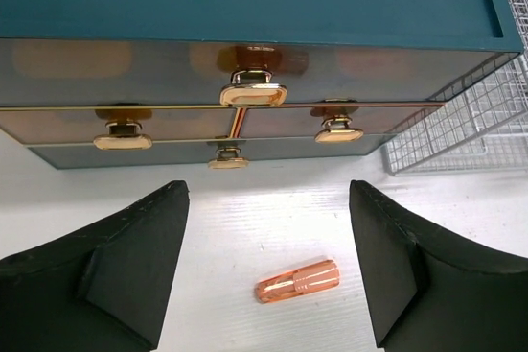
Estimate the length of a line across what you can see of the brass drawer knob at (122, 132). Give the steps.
Physical size ≈ 2.1 cm
Edges: (122, 121), (122, 149)
Size in pixels = 149 - 121 = 28 px
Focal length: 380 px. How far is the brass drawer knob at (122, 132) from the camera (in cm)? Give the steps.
Distance from the camera = focal length * physical size / size in pixels = 380 * 2.1 / 28 = 28.5 cm
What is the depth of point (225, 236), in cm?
37.9
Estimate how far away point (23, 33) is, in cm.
16.1
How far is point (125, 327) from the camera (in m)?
0.09
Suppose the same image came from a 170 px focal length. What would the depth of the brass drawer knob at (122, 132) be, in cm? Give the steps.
Distance from the camera = focal length * physical size / size in pixels = 170 * 2.1 / 28 = 12.8 cm
